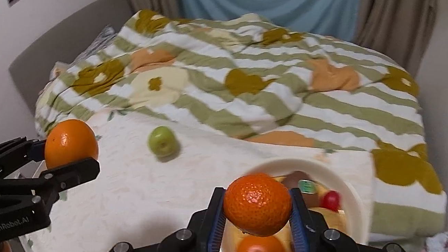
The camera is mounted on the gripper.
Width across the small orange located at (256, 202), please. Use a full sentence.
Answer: A gripper closing on the small orange located at (256, 202) needs an opening of about 3.6 centimeters.
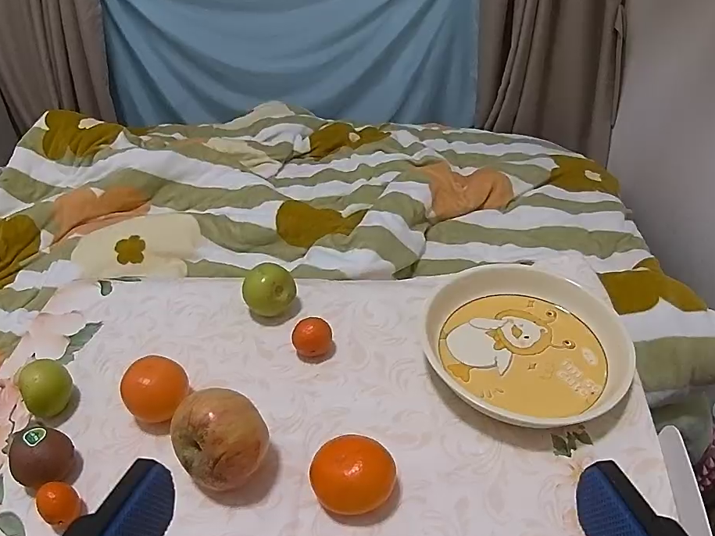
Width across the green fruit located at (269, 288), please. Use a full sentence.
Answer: A gripper closing on the green fruit located at (269, 288) needs an opening of about 5.1 centimeters.
